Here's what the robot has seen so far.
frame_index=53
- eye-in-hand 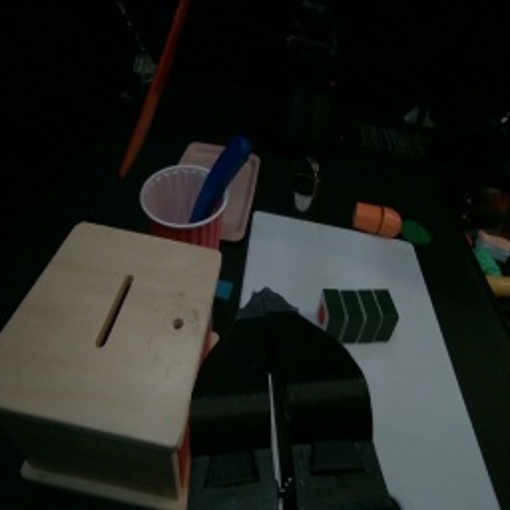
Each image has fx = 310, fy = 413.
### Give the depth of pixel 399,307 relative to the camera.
421 mm.

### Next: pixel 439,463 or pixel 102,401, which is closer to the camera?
Pixel 102,401.

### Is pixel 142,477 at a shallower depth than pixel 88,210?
Yes.

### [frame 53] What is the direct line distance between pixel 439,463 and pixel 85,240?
373 mm.

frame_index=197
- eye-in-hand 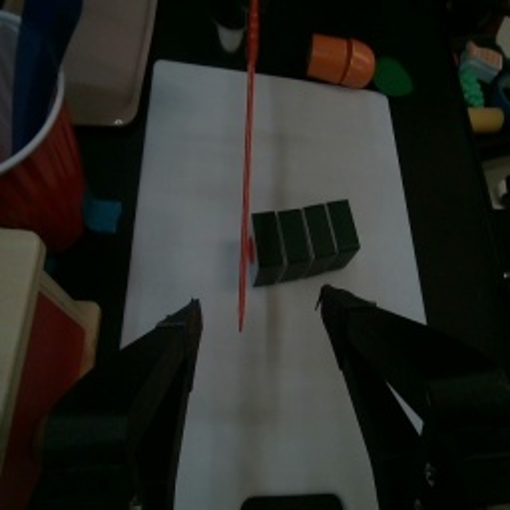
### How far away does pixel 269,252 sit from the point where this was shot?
236 mm.

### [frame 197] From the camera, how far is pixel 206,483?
219 mm.

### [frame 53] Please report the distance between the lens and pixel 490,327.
419 mm.

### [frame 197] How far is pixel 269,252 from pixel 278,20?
229 mm.

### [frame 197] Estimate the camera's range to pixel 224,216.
275 mm.

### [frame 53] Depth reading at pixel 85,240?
275 mm.

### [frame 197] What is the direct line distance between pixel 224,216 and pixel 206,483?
160 mm.

